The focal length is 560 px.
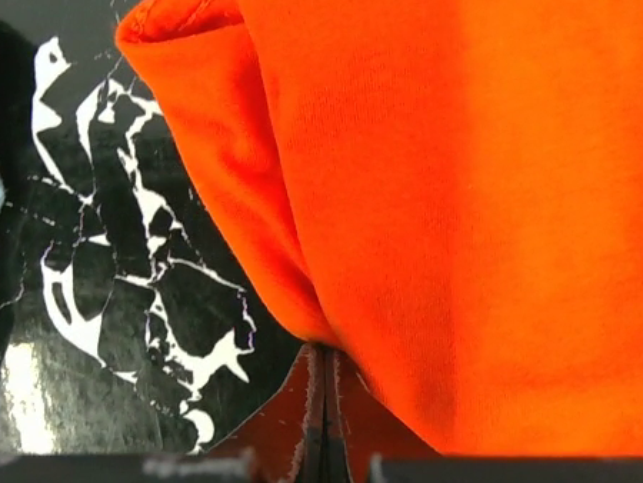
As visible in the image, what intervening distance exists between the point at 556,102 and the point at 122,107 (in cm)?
10.3

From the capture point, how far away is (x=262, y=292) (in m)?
0.134

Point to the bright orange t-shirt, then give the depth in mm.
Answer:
(510, 152), 126 mm

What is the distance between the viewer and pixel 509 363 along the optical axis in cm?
13.0

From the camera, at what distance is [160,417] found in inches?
5.85

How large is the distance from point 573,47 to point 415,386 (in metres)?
0.084

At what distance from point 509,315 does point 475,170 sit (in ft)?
0.113

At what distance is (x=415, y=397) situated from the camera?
0.131m

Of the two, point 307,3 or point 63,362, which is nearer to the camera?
point 307,3

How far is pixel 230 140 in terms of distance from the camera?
127 millimetres

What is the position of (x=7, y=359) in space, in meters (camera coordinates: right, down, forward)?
(-0.081, 0.031, 0.143)

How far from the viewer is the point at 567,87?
12.6cm

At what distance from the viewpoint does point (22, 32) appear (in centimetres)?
13.8

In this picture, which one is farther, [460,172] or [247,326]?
[247,326]

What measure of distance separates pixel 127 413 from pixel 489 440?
0.094m

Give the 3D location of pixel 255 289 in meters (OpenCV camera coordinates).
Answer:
(-0.016, 0.012, 0.136)

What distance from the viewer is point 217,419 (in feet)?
0.492
